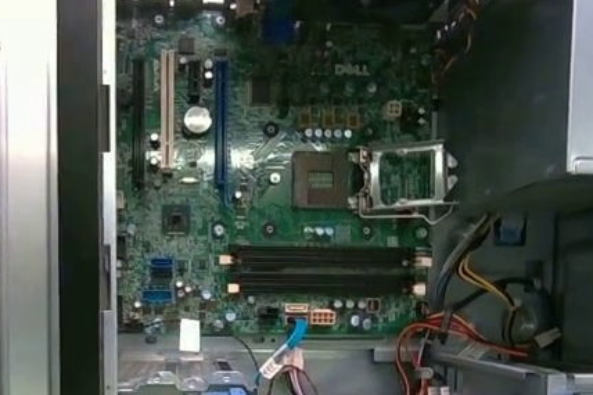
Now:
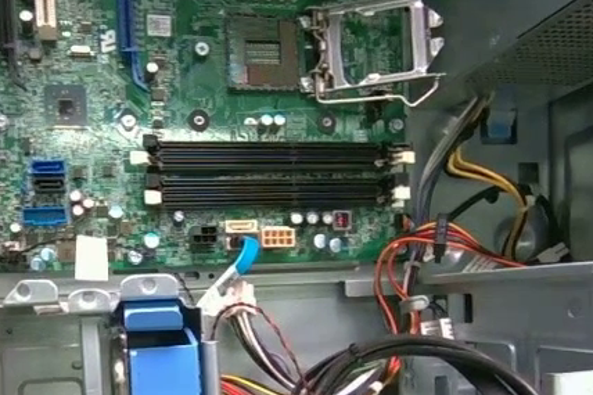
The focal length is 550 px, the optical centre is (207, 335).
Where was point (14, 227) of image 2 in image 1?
[136, 304]
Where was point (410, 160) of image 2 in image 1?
[428, 264]
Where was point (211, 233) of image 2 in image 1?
[274, 313]
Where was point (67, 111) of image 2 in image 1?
[176, 222]
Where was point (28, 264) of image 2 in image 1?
[143, 327]
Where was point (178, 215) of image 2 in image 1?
[250, 299]
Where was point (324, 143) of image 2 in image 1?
[363, 247]
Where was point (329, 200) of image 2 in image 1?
[364, 289]
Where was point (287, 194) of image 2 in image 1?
[333, 285]
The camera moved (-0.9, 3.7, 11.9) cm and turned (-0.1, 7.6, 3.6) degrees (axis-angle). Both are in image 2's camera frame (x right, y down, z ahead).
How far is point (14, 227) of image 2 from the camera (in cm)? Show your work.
Same point in image 1: (136, 304)
Lens distortion: small
Corrected for the turn = (136, 304) rotated by (0.1, -7.6, -3.6) degrees = (58, 309)
Parallax in y = 309 - 227 = 82 px
Pixels from centre = 309 - 335 = -26 px
Depth = (focal length * move down - pixels from centre * move ahead) / parallax = (550 * 3.7 - (-26) * 11.9) / 82 = (2035 - (-309.4)) / 82 = 2344.4 / 82 = 28.6 cm
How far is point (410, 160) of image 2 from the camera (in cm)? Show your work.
Same point in image 1: (428, 264)
Lens distortion: small
Corrected for the turn = (428, 264) rotated by (0.1, -7.6, -3.6) degrees = (343, 255)
Parallax in y = 255 - 160 = 95 px
Pixels from centre = 255 - 335 = -80 px
Depth = (focal length * move down - pixels from centre * move ahead) / parallax = (550 * 3.7 - (-80) * 11.9) / 95 = (2035 - (-952)) / 95 = 2987 / 95 = 31.4 cm
